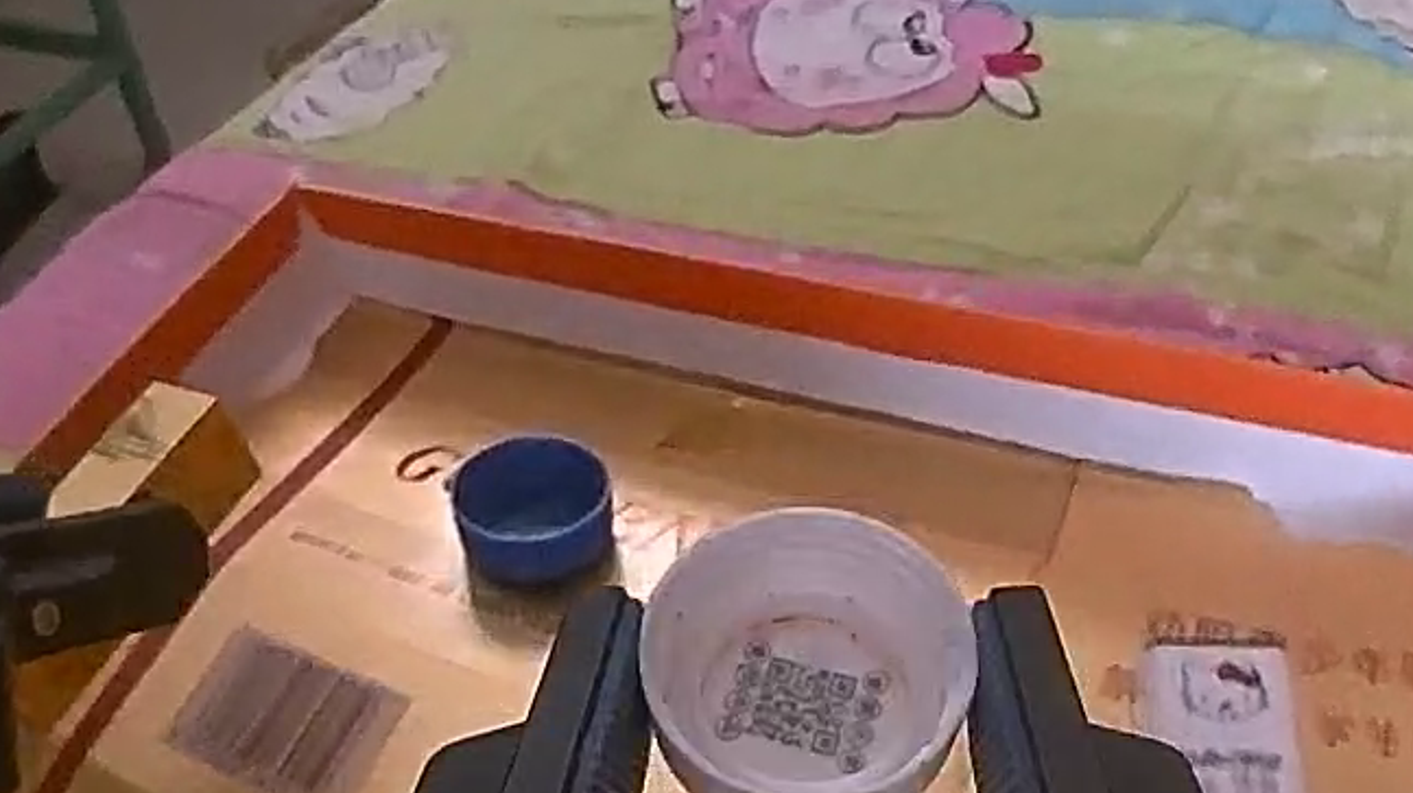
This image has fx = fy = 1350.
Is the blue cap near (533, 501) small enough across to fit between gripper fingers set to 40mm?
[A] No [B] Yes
B
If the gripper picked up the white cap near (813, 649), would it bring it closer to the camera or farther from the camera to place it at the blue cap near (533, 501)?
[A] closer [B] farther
B
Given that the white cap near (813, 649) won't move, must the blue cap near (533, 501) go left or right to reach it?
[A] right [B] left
A
